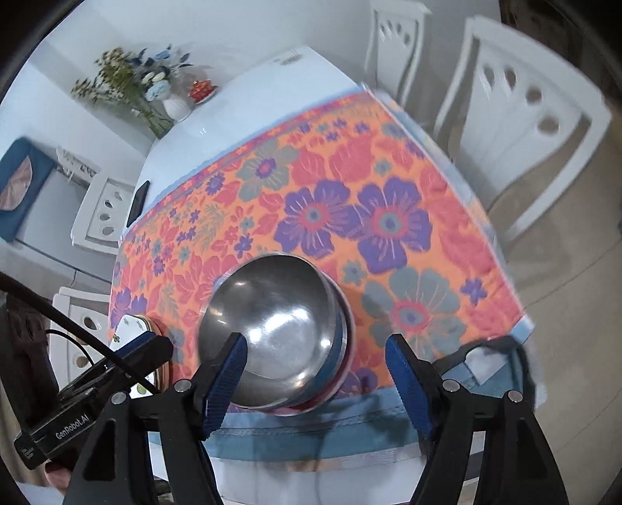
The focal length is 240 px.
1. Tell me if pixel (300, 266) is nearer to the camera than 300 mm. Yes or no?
Yes
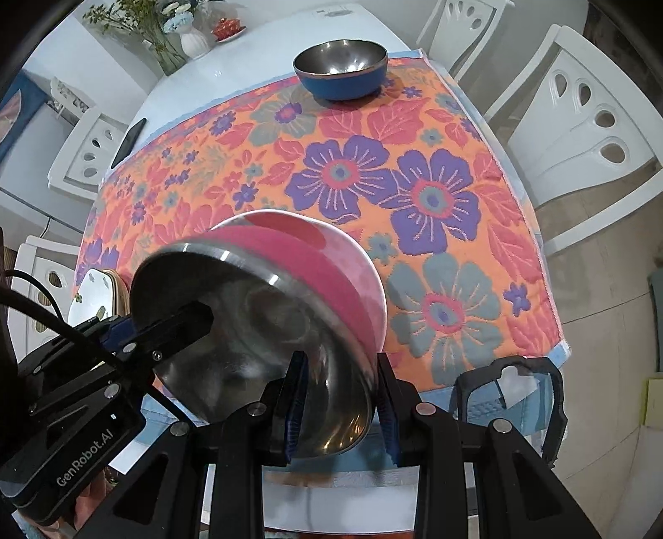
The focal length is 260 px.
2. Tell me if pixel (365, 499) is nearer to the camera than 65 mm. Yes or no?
No
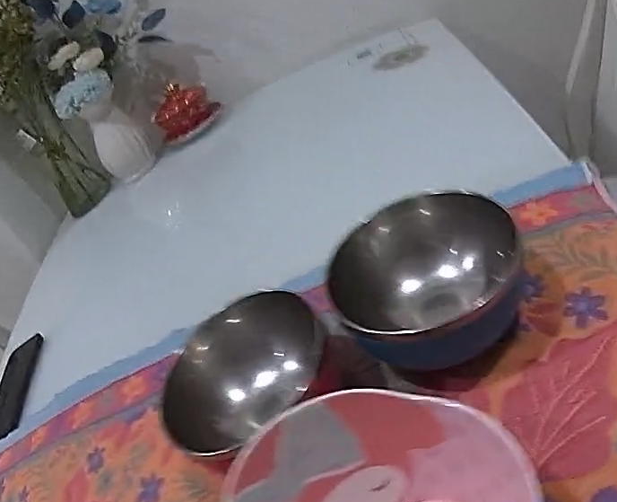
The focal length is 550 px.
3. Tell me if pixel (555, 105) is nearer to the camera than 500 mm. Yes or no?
No
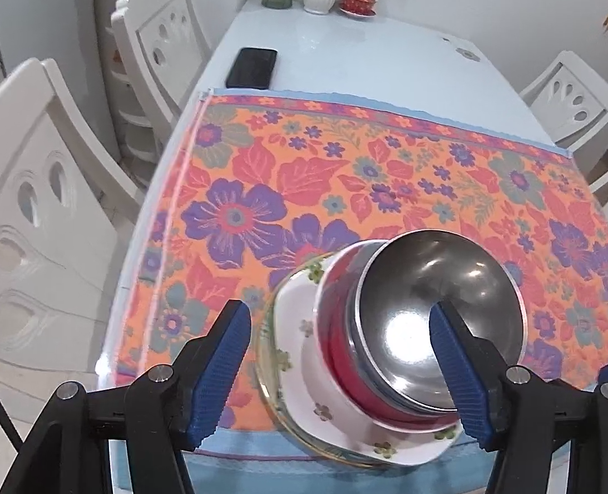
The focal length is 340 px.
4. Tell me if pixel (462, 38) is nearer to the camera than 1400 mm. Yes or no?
Yes
